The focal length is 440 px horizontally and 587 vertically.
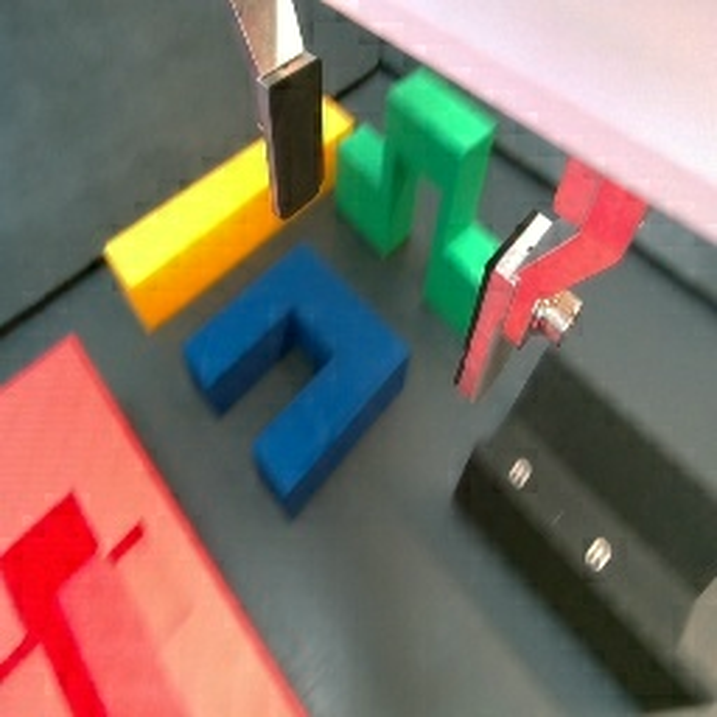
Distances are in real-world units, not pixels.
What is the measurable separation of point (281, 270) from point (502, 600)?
0.658ft

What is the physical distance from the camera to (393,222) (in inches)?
12.87

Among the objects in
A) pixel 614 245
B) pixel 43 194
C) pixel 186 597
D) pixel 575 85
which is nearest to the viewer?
pixel 575 85

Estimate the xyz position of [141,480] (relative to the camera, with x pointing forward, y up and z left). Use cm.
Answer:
(20.3, -4.1, 9.7)

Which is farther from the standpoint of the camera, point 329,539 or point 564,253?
point 329,539

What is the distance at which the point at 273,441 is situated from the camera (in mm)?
240

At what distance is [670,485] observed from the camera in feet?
0.767

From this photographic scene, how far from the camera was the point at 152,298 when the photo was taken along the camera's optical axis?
11.54 inches

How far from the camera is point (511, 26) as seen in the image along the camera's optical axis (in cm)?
6.4

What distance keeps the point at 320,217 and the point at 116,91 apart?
16.7 cm

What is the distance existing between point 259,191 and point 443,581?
23.2cm

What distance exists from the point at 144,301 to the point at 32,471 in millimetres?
111

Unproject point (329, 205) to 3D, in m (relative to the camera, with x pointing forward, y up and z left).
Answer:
(0.367, 0.098, 0.018)

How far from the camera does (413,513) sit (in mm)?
255

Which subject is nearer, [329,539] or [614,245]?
[614,245]

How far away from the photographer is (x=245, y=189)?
0.319 metres

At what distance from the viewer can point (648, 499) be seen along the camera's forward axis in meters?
0.240

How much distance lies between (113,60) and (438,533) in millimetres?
339

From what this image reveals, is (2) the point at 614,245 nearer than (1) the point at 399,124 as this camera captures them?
Yes

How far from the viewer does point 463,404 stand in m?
0.287

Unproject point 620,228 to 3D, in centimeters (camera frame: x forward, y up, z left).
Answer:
(9.0, 2.1, -5.6)

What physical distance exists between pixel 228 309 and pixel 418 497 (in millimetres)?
147

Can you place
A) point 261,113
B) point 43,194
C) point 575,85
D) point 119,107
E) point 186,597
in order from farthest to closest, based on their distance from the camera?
point 119,107
point 43,194
point 186,597
point 261,113
point 575,85
